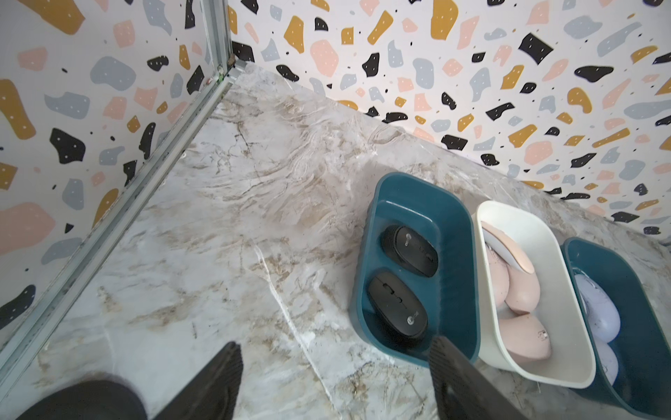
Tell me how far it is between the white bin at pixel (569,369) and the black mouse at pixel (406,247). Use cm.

26.7 centimeters.

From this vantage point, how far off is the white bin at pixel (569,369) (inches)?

12.7 inches.

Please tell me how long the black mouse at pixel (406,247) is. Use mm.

100 millimeters.

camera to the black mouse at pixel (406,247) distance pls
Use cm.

35.6 centimeters.

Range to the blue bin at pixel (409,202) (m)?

0.403 meters.

